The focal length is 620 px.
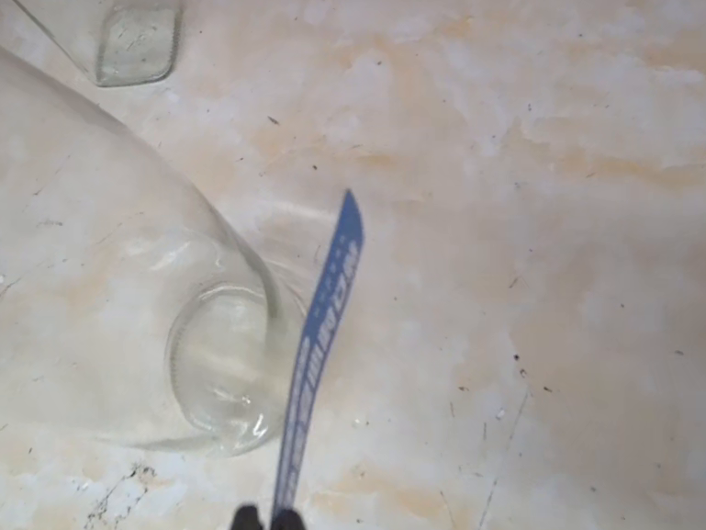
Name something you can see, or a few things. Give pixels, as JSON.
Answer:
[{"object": "label", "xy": [323, 325]}]

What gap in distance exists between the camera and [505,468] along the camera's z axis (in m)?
0.248

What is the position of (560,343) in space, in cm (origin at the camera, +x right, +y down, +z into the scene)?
(7.6, 2.6, 25.7)

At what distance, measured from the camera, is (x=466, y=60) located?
0.976 feet

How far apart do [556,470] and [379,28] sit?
20.0 centimetres

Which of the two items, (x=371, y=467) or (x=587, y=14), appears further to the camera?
(x=587, y=14)

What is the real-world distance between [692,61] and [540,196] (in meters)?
0.082

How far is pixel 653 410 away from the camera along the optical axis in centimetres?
24.6

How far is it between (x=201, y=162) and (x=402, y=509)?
0.571ft

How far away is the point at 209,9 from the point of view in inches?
13.15

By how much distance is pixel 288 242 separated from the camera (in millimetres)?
287

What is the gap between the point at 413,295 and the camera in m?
0.271

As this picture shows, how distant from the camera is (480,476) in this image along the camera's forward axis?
249mm

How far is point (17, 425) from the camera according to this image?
0.282 m

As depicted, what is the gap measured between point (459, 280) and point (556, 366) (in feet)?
0.151

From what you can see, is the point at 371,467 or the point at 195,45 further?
the point at 195,45

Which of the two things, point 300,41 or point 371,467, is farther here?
point 300,41

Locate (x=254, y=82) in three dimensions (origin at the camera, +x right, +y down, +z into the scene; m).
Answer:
(-0.053, -0.091, 0.315)
